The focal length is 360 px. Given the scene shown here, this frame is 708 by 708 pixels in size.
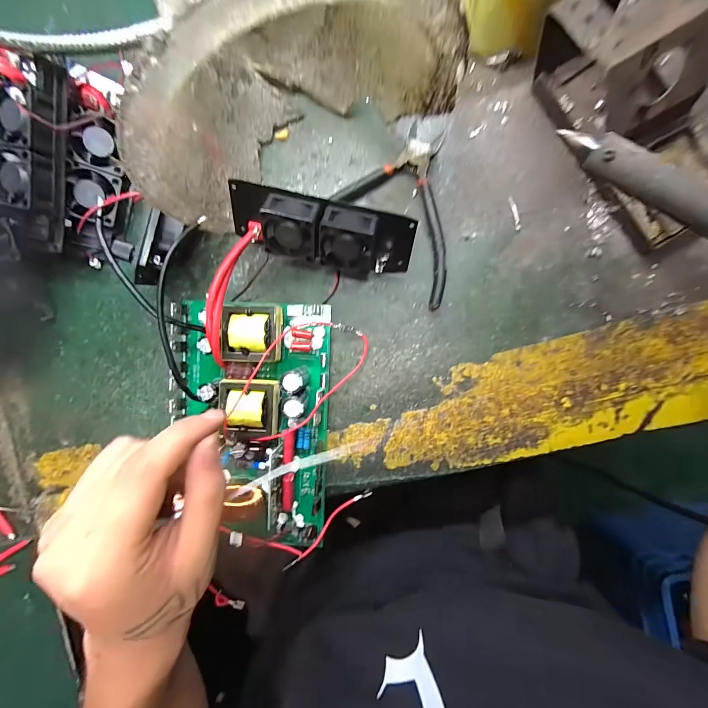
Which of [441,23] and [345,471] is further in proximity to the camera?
[345,471]

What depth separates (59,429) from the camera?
332 millimetres

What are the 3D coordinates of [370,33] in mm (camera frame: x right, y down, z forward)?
(11, -219, 243)

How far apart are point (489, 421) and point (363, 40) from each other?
30.2cm

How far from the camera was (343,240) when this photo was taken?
261 mm

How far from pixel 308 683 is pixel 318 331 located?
0.261m

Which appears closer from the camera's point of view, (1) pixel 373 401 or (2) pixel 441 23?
(2) pixel 441 23

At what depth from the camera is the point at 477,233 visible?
29.6cm

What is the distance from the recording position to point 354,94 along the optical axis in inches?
11.26

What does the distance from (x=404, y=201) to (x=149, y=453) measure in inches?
10.30

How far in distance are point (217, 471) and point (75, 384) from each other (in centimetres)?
23.0

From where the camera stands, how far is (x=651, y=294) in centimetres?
28.7

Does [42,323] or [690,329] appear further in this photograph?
[42,323]

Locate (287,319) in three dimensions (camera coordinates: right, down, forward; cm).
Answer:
(-5.6, -3.0, 30.4)

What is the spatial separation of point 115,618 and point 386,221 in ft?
0.938

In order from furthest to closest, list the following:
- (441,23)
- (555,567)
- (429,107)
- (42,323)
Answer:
(555,567) > (42,323) > (429,107) > (441,23)

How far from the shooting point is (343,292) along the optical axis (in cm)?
30.8

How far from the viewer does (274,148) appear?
30.7 cm

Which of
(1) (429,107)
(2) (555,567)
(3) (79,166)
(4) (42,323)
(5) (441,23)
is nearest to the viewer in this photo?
(5) (441,23)

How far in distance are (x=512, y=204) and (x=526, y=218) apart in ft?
0.055

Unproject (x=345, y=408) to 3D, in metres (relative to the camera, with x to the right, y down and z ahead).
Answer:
(-0.008, 0.048, 0.311)

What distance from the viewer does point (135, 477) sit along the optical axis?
0.519 feet

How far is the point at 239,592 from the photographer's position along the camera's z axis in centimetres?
44.3
